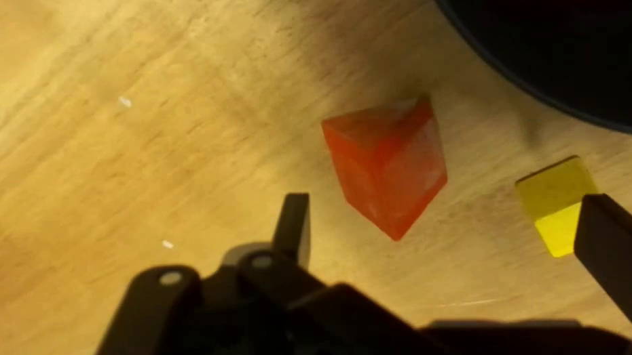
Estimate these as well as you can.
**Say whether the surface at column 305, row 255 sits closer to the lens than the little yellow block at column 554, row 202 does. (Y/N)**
Y.

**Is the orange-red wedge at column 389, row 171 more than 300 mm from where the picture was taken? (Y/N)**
N.

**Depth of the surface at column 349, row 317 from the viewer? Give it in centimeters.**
8.8 cm.

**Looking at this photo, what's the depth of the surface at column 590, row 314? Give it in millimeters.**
234 mm.

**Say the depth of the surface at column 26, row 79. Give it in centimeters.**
22.1 cm.

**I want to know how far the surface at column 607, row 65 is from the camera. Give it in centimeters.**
14.3 cm.

